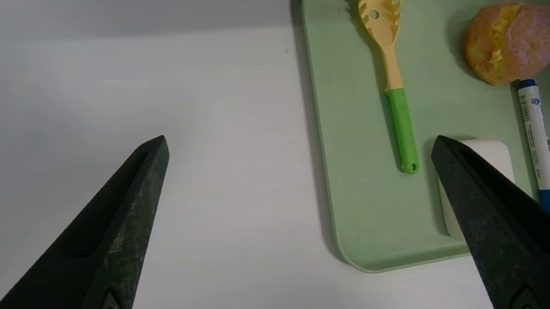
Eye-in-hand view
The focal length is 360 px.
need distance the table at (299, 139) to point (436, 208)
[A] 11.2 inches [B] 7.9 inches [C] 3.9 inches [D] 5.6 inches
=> [D]
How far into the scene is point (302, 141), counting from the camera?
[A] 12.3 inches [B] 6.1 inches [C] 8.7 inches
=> [A]
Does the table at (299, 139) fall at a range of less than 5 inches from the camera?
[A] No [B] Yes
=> [A]
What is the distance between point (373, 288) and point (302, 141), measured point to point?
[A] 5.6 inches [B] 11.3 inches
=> [A]
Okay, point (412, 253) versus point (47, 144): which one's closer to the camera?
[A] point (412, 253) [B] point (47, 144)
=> [B]
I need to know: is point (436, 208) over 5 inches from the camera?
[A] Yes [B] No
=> [A]
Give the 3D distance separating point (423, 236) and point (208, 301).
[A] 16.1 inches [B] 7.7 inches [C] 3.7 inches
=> [B]
